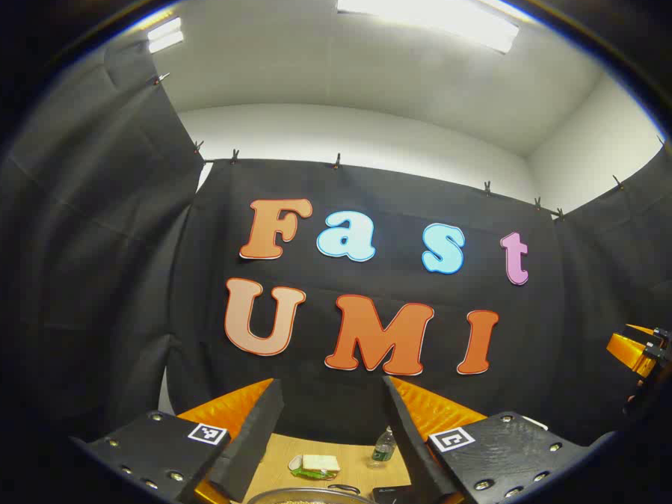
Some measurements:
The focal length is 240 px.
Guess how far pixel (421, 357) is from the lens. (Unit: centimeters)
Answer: About 61.2 centimeters
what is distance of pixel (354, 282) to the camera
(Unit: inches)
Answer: About 26.9 inches
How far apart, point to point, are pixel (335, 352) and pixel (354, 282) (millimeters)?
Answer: About 237 millimeters
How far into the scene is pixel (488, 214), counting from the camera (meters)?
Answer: About 0.770 meters
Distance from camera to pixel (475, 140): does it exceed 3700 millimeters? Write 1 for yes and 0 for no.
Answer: 0
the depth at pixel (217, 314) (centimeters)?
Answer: About 68.3 centimeters
